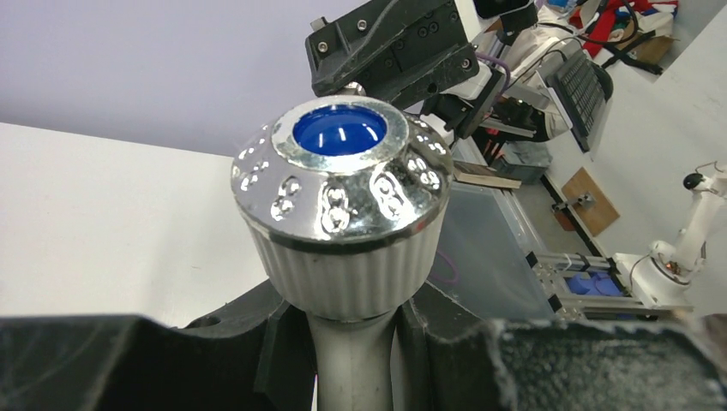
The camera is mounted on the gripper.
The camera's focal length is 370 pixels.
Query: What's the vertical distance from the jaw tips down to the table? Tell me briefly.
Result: I'd estimate 17.2 inches.
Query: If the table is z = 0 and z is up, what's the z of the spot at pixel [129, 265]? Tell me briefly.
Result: Its height is 0.0 inches.
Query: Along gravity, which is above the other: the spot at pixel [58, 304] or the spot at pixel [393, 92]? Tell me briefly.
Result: It's the spot at pixel [393, 92].
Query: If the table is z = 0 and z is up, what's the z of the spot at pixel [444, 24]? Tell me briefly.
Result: Its height is 19.1 inches.
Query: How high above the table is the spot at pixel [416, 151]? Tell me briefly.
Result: Its height is 20.2 inches.
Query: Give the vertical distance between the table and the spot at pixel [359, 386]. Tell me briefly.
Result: Its height is 17.7 inches.
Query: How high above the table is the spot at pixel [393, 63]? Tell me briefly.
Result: Its height is 17.9 inches.
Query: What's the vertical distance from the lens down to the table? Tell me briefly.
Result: The camera is at 21.6 inches.
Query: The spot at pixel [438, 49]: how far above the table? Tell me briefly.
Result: It's 18.5 inches up.
